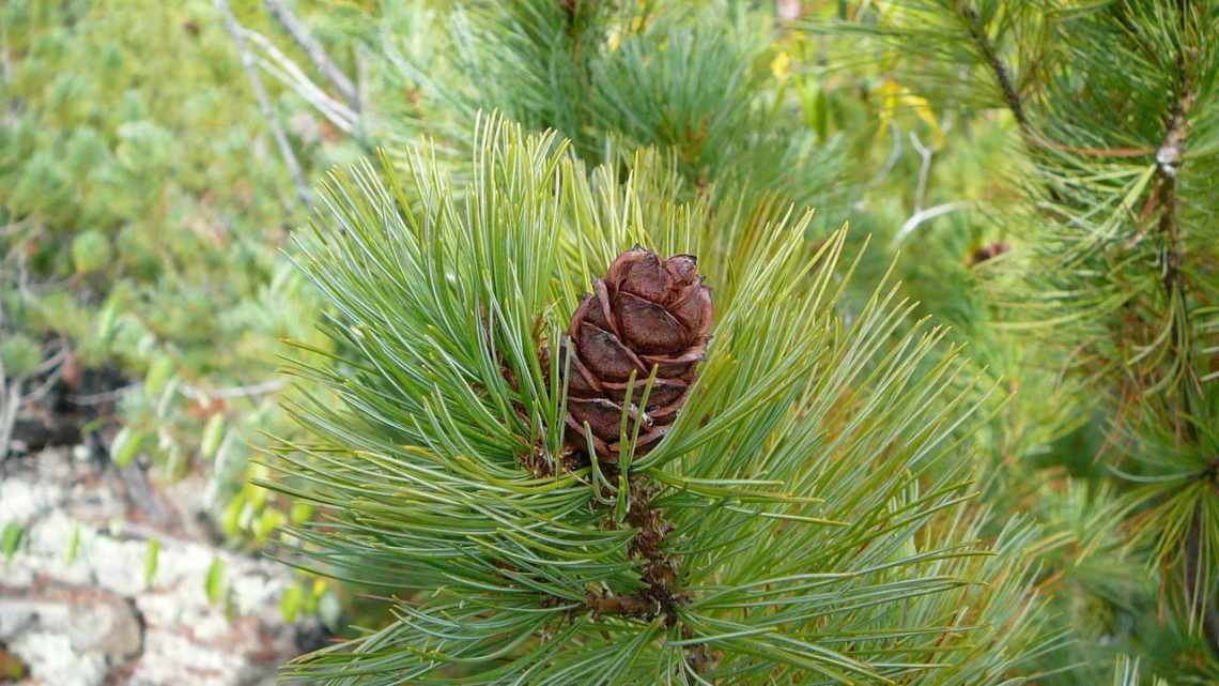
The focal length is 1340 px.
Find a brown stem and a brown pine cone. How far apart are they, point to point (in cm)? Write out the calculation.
Brown stem: at (996, 67), depth ~ 48.2 cm
Brown pine cone: at (635, 341), depth ~ 29.0 cm
Difference in the image plane ~ 16.6 cm
Depth difference = 48.2 - 29.0 = 19.2 cm
Straight-line distance = sqrt(difference in the image plane**2 + depth difference**2) = sqrt(16.6**2 + 19.2**2) = 25.4 cm
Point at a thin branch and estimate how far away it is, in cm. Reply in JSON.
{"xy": [303, 84], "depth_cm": 90.6}
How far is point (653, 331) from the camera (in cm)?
28.9
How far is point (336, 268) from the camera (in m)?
0.297
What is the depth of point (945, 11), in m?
0.474
